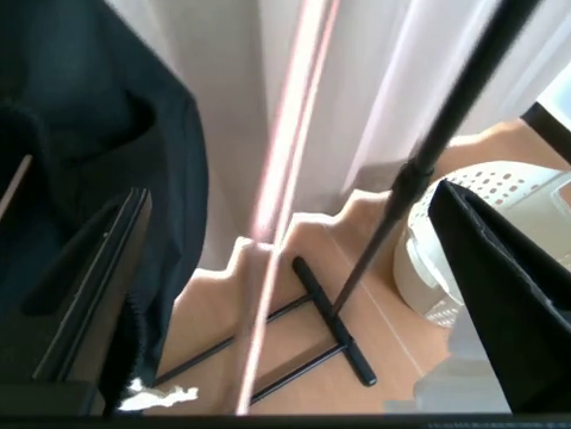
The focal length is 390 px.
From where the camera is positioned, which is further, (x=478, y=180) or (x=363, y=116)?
(x=478, y=180)

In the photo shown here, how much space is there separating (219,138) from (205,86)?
0.141 meters

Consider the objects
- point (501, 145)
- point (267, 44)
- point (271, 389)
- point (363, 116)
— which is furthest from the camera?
point (501, 145)

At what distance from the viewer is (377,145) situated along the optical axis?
1.105 m

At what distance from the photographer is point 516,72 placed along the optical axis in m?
1.109

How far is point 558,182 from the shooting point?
3.225 feet

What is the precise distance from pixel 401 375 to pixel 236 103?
0.894 meters

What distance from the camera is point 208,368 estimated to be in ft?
3.709

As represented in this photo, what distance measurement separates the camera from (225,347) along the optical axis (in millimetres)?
1155

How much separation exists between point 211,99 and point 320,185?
0.563 metres

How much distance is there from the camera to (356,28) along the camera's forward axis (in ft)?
2.102

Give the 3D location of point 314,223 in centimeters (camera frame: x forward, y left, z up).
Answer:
(132.9, -9.8, -2.9)

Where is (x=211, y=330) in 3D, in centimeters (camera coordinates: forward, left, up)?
(118.0, 22.8, -35.5)

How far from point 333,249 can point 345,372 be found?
1.235ft

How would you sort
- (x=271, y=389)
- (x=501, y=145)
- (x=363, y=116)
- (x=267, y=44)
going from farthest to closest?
1. (x=501, y=145)
2. (x=271, y=389)
3. (x=363, y=116)
4. (x=267, y=44)

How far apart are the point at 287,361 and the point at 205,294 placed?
0.326m

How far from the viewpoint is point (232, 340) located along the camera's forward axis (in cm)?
115.4

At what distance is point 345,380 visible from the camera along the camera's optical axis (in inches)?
43.72

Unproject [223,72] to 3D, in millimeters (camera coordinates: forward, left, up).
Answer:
(577, 93, 213)

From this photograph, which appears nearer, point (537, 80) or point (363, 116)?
point (363, 116)

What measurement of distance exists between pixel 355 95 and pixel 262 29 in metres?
0.326

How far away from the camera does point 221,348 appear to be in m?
1.153
